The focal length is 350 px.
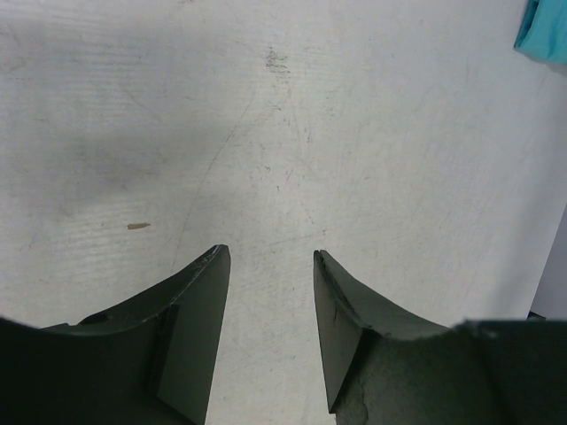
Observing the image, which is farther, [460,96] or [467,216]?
[467,216]

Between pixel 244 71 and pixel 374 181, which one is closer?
pixel 244 71

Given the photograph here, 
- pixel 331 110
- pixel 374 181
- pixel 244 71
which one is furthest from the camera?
pixel 374 181

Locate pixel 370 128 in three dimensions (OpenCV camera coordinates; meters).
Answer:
(0.072, -0.071, 0.281)

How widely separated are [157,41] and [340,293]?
159 millimetres

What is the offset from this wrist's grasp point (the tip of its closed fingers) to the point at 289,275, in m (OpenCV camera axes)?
(0.011, 0.031, 0.133)

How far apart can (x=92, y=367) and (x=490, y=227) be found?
0.518m

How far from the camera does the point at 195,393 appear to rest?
0.324ft

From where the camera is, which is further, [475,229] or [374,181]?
[475,229]

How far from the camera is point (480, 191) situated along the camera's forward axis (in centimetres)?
41.9

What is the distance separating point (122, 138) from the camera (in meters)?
0.182

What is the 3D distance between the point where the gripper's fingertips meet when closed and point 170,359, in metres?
0.076

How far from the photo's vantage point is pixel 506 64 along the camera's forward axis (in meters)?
0.363

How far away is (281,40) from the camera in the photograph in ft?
0.702

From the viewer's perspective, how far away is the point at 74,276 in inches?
7.49

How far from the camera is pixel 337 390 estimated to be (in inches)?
3.33

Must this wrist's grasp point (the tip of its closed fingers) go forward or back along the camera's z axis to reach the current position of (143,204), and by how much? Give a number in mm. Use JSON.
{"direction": "forward", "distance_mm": 50}

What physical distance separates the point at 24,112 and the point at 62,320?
0.113 m

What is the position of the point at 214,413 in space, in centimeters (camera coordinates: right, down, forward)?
(-5.5, 16.2, 28.5)

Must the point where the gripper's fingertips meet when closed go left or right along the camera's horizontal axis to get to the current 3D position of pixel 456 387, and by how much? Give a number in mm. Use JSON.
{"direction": "right", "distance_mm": 23}

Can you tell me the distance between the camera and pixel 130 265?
20.6 centimetres

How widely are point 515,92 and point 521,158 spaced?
4.06 inches

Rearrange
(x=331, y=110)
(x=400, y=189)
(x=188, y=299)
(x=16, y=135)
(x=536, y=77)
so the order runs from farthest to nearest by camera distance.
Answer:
(x=536, y=77) → (x=400, y=189) → (x=331, y=110) → (x=16, y=135) → (x=188, y=299)

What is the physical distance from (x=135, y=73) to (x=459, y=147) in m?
0.321

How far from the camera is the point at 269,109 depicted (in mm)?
225

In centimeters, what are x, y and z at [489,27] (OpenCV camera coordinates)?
(19.8, -18.0, 32.7)

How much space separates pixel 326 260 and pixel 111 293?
14.4cm
